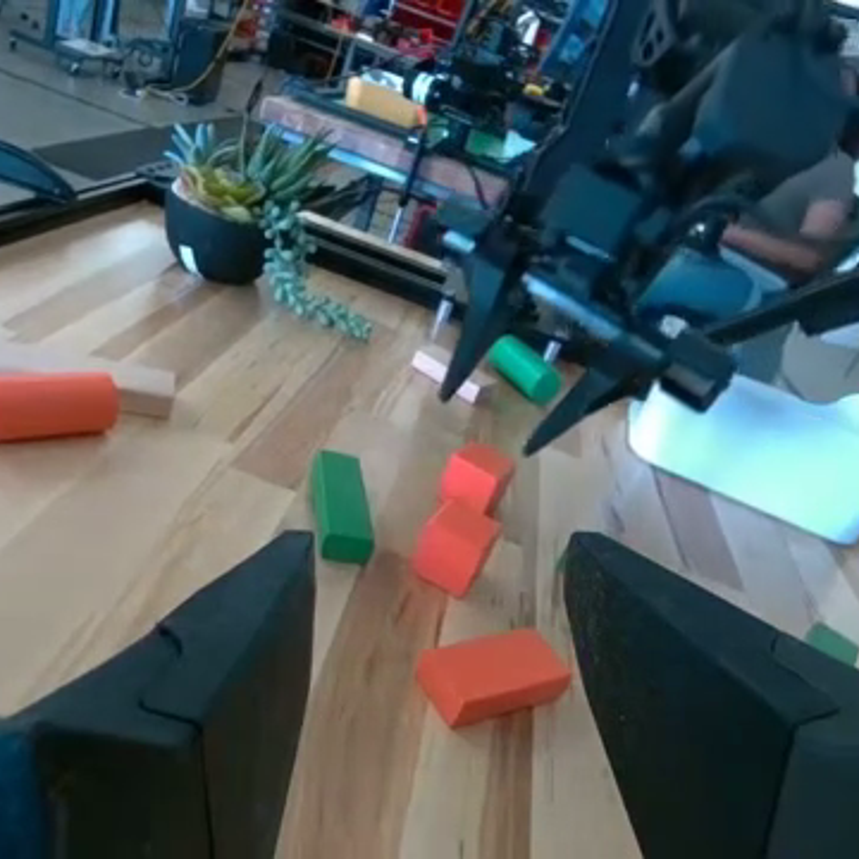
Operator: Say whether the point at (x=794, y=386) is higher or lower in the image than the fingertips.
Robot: higher
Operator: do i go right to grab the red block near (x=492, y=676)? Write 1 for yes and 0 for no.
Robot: 1
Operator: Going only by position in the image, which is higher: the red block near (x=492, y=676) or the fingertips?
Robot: the fingertips
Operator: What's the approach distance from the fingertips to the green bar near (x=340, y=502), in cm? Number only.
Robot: 25.4
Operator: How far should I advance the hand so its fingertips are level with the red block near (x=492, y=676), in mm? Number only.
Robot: 162
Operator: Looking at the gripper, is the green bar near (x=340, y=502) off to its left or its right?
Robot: left
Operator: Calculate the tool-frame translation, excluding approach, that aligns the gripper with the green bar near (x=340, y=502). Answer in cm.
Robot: left: 3.3, down: 10.7
